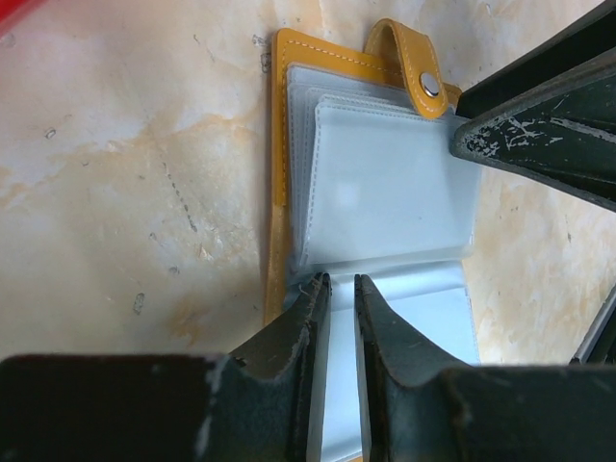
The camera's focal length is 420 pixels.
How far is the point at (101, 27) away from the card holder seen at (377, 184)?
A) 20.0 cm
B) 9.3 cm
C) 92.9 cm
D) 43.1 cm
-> B
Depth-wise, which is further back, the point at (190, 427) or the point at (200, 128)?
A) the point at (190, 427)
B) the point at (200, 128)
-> B
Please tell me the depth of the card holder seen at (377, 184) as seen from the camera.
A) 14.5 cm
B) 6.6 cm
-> A
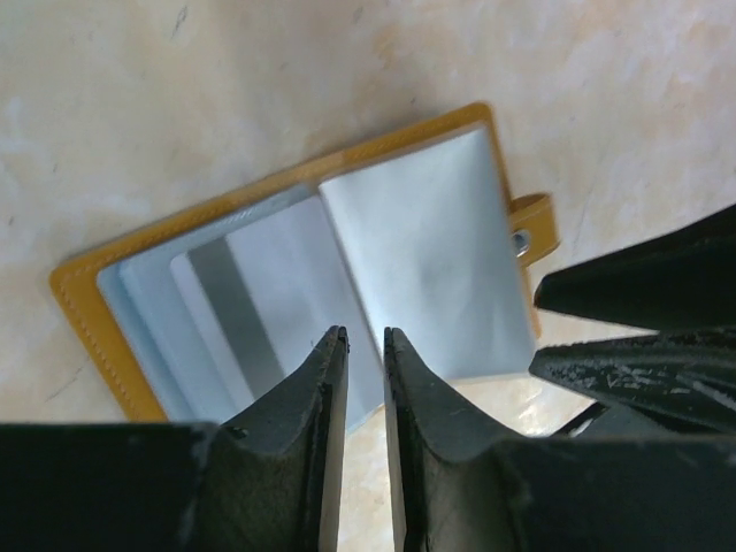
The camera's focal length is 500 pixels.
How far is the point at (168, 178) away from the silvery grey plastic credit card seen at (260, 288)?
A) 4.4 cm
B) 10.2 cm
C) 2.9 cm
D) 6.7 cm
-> A
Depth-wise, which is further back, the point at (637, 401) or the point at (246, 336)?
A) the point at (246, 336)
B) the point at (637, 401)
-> A
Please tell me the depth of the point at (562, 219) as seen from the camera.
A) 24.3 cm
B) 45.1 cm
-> A
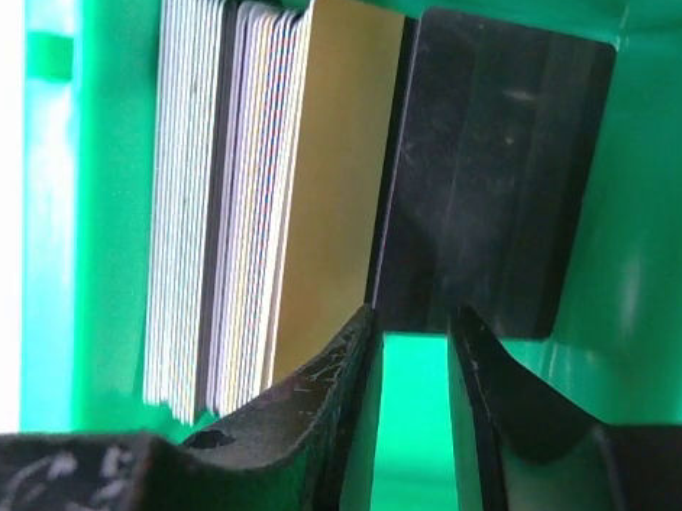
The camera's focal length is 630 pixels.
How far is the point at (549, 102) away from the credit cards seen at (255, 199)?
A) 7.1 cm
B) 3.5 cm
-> A
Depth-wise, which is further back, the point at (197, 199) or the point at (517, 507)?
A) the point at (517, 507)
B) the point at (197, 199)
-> B
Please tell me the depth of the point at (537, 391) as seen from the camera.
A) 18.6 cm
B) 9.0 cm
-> B
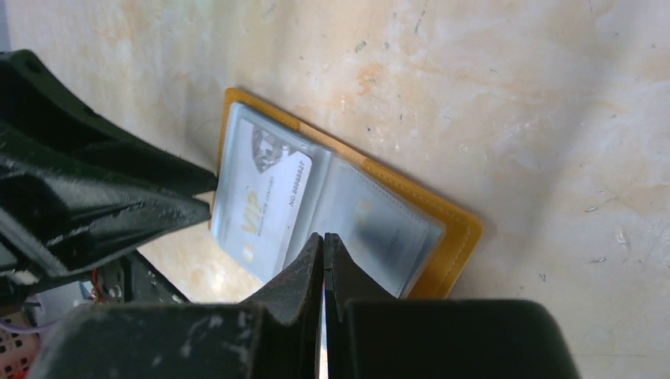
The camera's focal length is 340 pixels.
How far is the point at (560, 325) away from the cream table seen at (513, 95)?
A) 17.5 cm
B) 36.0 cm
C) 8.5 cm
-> C
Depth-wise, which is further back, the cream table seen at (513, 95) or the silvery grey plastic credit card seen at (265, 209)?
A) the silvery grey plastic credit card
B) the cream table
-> A
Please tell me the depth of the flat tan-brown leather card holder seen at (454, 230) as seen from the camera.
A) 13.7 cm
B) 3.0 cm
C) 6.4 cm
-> A
